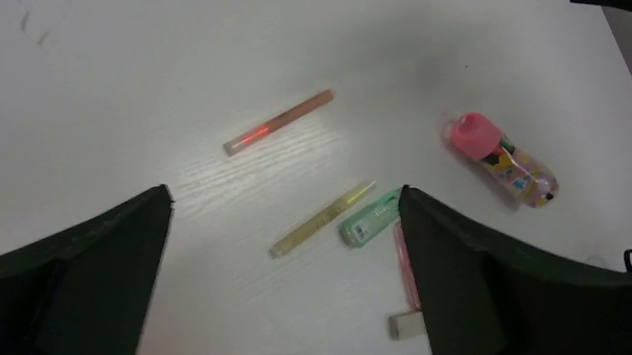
<question>Lateral offset direction of the yellow-green pen located at [345, 202] relative to the TCP: left or right?</question>
<answer>Right</answer>
<question>How far must I push the gripper forward so the fingertips line up with the pink cap located at [475, 135] in inches?</question>
<answer>Around 8.0 in</answer>
<question>In which direction and by how much should the end effector translate sideways to align with the pink cap located at [475, 135] in inches?</question>
<answer>7.6 in right</answer>
<question>what's the forward distance to the yellow-green pen located at [345, 202] from the fingertips along the approach axis
Use inches.</question>
<answer>Around 4.8 in</answer>
